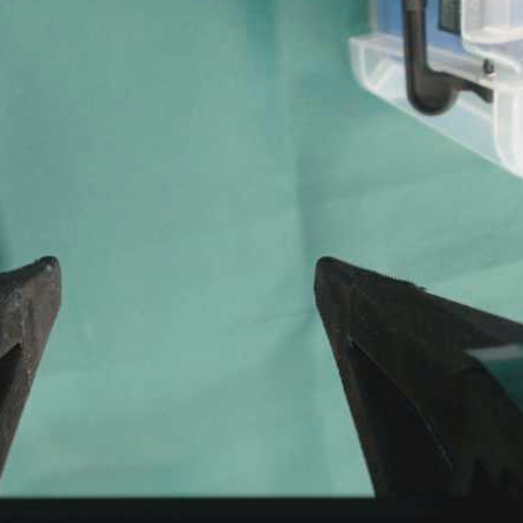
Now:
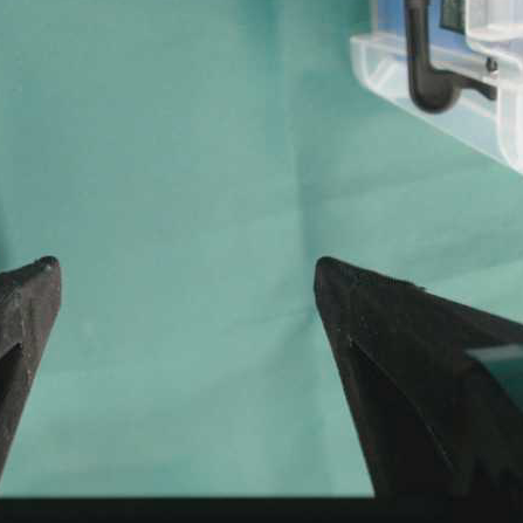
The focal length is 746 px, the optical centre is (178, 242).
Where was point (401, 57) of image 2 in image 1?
[400, 59]
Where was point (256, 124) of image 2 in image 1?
[255, 125]
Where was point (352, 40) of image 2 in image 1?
[351, 41]
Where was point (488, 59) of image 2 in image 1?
[485, 61]
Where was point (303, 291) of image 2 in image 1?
[302, 292]
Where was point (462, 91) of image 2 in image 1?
[460, 93]
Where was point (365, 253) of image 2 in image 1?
[364, 253]
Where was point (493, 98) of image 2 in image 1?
[490, 100]
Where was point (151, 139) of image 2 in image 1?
[150, 140]
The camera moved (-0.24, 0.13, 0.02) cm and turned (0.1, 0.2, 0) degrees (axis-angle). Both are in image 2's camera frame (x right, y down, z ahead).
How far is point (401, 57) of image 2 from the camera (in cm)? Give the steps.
Same point in image 1: (400, 59)
Lens distortion: small
With the camera's turn undone = (400, 59) rotated by (-0.1, -0.2, 0) degrees = (397, 61)
Disparity in x = 397 - 401 = -4 px, too small to triangulate
Depth by eye ≈ 35.3 cm
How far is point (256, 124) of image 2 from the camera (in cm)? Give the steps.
Same point in image 1: (255, 125)
Lens distortion: small
With the camera's turn undone = (255, 125) rotated by (-0.1, -0.2, 0) degrees = (252, 126)
Disparity in x = 252 - 256 = -4 px, too small to triangulate
Depth by eye ≈ 40.9 cm
